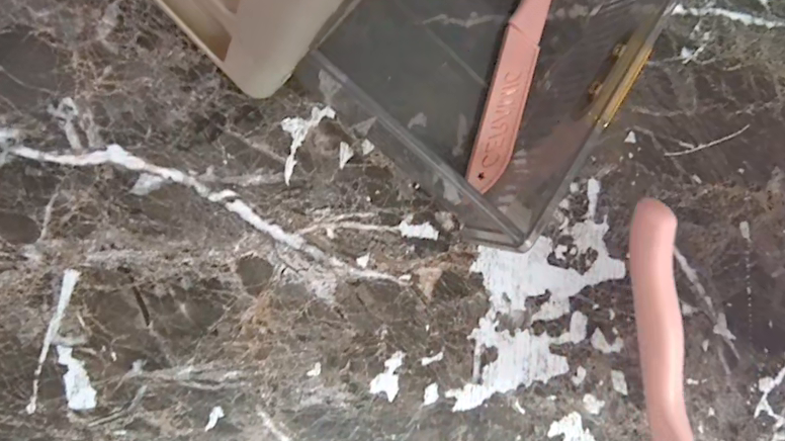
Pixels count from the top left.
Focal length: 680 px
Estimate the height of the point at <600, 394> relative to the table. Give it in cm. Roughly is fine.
The point at <600, 394> is 0 cm above the table.
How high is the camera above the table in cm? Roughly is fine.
The camera is 32 cm above the table.
